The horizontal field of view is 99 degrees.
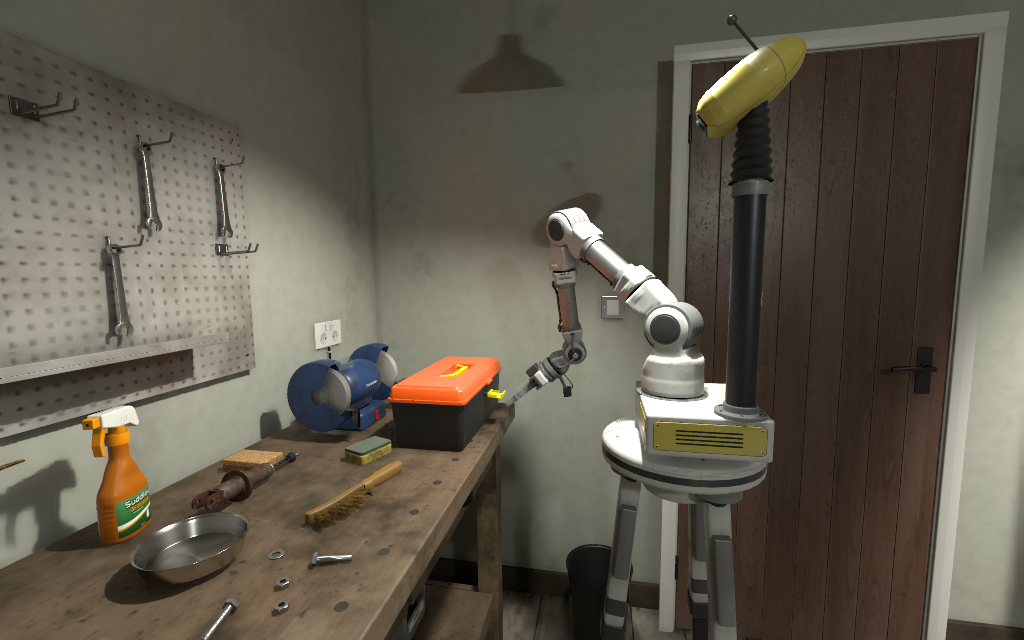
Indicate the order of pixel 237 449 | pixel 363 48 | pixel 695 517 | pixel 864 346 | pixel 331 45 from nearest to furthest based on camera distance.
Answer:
pixel 695 517 → pixel 237 449 → pixel 864 346 → pixel 331 45 → pixel 363 48

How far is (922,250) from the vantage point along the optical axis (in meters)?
1.364

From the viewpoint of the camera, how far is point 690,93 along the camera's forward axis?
1.442 metres

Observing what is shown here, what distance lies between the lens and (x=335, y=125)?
61.41 inches

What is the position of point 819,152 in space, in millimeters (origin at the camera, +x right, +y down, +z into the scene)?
(968, -527, 1390)

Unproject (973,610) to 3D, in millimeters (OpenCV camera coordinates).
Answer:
(1606, 1011, 1537)

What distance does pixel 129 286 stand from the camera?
0.860m

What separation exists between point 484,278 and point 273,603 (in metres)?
1.294

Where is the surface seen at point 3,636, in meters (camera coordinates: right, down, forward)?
(-0.634, 0.395, 0.550)

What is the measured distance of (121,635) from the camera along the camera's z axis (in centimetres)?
55.0

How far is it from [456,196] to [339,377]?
2.928ft

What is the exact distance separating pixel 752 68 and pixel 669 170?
91.2 centimetres

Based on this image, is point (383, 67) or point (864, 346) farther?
point (383, 67)

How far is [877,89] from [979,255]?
23.02 inches

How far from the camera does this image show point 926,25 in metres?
1.290

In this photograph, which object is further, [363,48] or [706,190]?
[363,48]

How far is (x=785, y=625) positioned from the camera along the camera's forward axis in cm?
156.3

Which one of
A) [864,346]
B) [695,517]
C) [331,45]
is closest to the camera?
[695,517]

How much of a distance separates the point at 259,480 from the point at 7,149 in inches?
27.18

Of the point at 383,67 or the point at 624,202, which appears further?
the point at 383,67

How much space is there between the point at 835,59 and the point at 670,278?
81.3 centimetres

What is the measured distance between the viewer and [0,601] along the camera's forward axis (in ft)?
2.002

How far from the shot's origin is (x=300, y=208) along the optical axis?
54.43 inches
